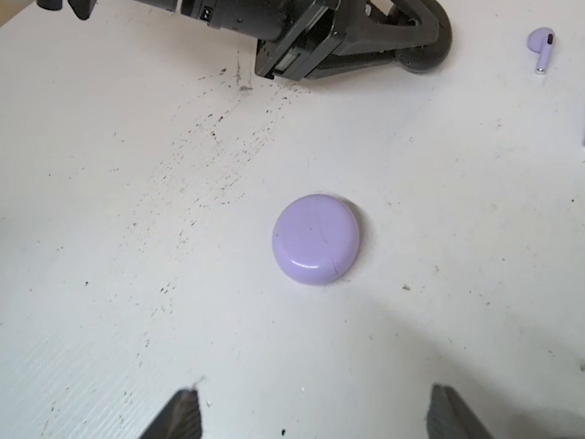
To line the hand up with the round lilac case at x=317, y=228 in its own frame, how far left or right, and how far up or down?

right: 0.005 m, down: 0.036 m

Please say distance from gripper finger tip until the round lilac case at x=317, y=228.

0.132 m

